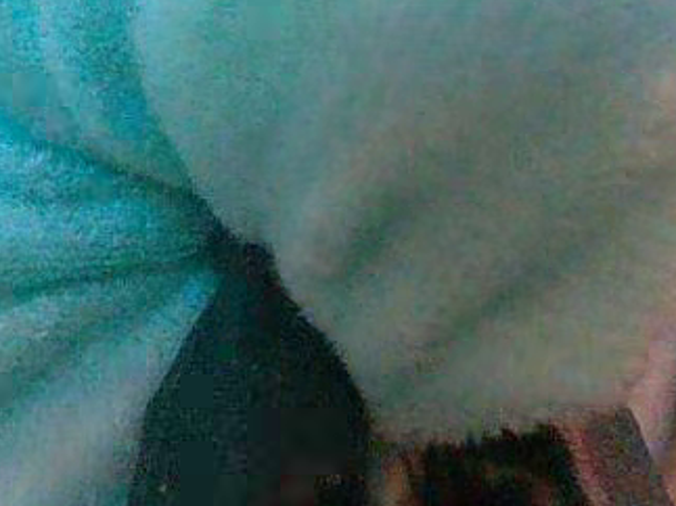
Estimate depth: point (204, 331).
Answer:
The depth is 7 centimetres.
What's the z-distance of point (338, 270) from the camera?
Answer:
Depth: 6 centimetres.
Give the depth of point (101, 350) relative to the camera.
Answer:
Maybe 8 centimetres.
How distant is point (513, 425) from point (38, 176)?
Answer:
They're about 4 centimetres apart.
